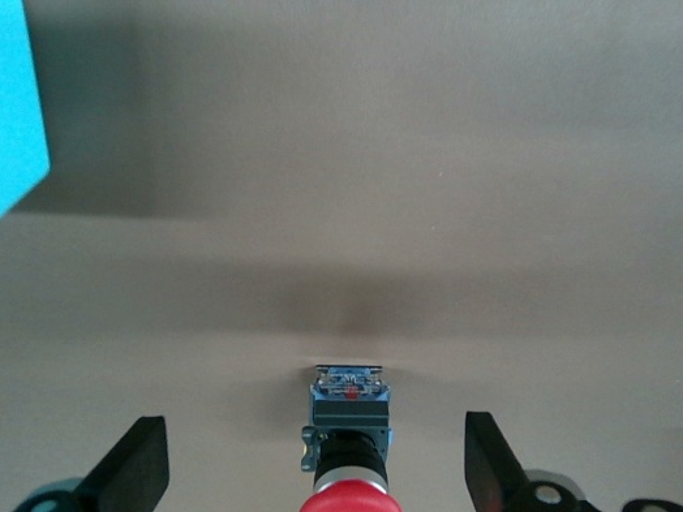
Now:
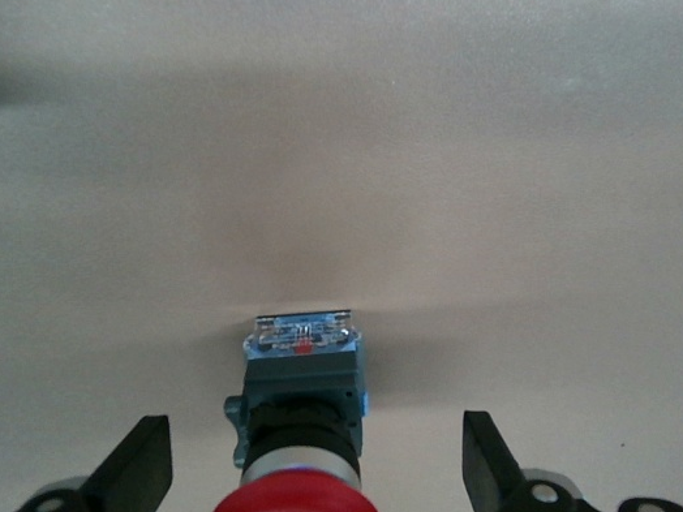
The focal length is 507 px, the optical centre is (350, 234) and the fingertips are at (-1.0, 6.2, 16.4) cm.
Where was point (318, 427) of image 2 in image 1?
[363, 453]
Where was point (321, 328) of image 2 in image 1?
[362, 380]
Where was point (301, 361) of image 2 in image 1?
[351, 405]
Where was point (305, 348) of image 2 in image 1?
[352, 395]
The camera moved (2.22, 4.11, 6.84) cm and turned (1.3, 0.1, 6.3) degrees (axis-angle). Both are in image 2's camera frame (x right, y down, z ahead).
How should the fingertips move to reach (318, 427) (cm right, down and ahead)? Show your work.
Same point in image 1: (363, 453)
Lens distortion: small
With the camera's turn undone = (363, 453) rotated by (-1.3, -0.1, -6.3) degrees = (387, 464)
Parallax in x = 387 - 318 = 69 px
Pixels from centre = 387 - 350 = 37 px
Depth = (focal length * move right - pixels from centre * move ahead) / parallax = (507 * 2.22 - 37 * 6.84) / 69 = (1125.54 - 253.08) / 69 = 872.46 / 69 = 12.6 cm
Right of the camera = (x - centre x) * depth / focal length = (318 - 350) * 12.6 / 507 = -0.8 cm
Down from the camera = (y - centre y) * depth / focal length = (427 - 234) * 12.6 / 507 = 4.8 cm
From the fingertips = (right, down, depth) - fingertips = (-0.8, 4.8, 12.6) - (-1.0, 6.2, 16.4) = (0.2, -1.4, -3.8) cm
Between the fingers? maybe
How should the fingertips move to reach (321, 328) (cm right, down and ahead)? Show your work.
Same point in image 1: (362, 380)
Lens distortion: small
With the camera's turn undone = (362, 380) rotated by (-1.3, -0.1, -6.3) degrees = (378, 390)
Parallax in y = 390 - 328 = 62 px
Pixels from centre = 390 - 234 = 156 px
Depth = (focal length * move down - pixels from centre * move ahead) / parallax = (507 * 4.11 - 156 * 6.84) / 62 = (2083.77 - 1067.04) / 62 = 1016.73 / 62 = 16.4 cm
Right of the camera = (x - centre x) * depth / focal length = (321 - 350) * 16.4 / 507 = -0.9 cm
Down from the camera = (y - centre y) * depth / focal length = (328 - 234) * 16.4 / 507 = 3.0 cm
From the fingertips = (right, down, depth) - fingertips = (-0.9, 3.0, 16.4) - (-1.0, 6.2, 16.4) = (0.1, -3.2, 0.0) cm
Between the fingers? no
